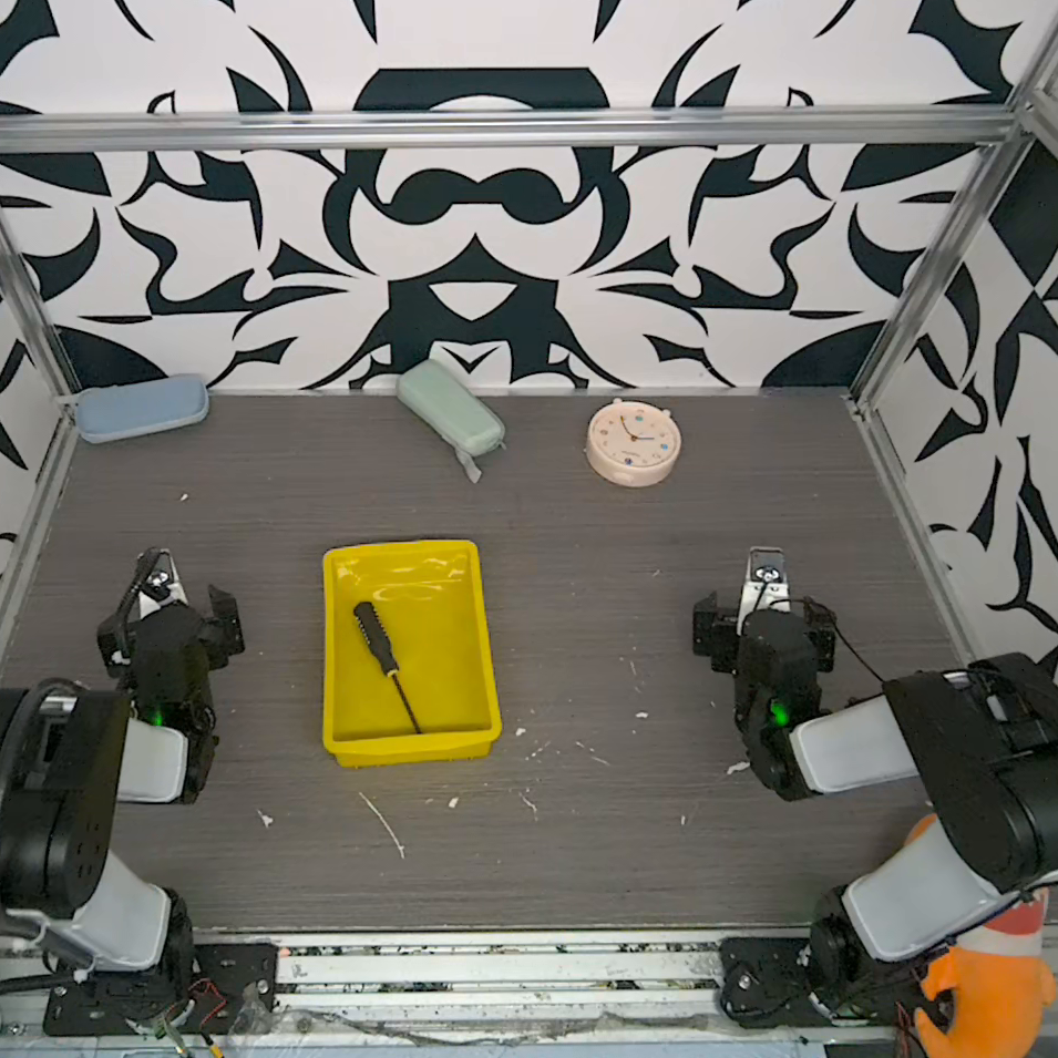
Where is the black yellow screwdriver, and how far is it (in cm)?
(371, 629), 96.2 cm
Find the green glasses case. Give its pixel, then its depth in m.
(472, 432), 1.154 m
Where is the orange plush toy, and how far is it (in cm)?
(996, 986), 71.6 cm
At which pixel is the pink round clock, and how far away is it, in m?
(630, 444), 1.143 m
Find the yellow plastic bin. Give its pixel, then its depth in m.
(425, 598), 1.031 m
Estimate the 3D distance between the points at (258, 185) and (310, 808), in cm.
72.2
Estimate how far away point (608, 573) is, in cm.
104.0
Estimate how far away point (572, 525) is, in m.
1.10
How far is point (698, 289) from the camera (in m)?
1.16
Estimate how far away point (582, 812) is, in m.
0.86
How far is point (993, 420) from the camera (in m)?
1.01
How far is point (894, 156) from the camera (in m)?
1.00
